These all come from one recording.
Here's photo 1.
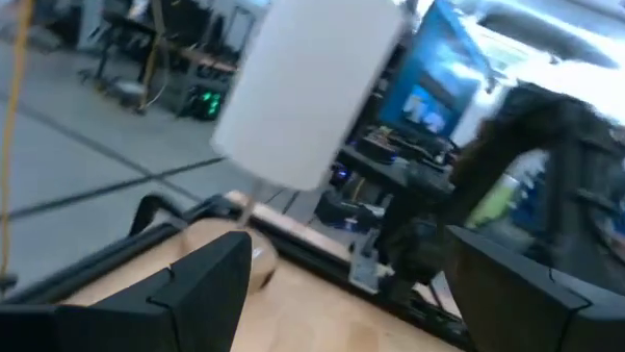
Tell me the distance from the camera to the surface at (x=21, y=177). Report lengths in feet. 5.9 feet.
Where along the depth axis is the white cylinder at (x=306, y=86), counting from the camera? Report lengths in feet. 1.2 feet.
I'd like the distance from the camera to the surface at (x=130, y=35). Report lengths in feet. 12.3 feet.
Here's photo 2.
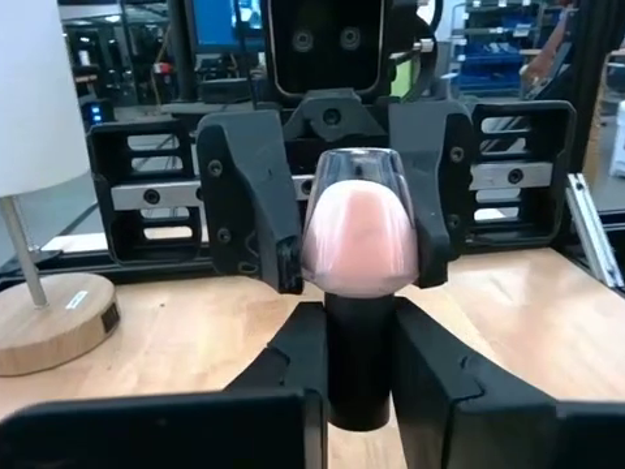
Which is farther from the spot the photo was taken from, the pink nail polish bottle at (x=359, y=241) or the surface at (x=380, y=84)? The surface at (x=380, y=84).
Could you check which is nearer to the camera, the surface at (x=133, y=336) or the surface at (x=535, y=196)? The surface at (x=535, y=196).
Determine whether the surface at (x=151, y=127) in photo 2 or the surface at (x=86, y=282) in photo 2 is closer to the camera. The surface at (x=151, y=127) in photo 2.
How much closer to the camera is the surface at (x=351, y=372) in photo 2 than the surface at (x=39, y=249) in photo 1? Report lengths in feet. 4.3 feet.
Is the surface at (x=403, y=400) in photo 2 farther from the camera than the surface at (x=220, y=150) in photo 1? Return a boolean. False
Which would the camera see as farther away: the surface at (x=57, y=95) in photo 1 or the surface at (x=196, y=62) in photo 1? The surface at (x=196, y=62) in photo 1.
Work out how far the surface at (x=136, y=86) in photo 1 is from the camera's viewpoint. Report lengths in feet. 12.1 feet.
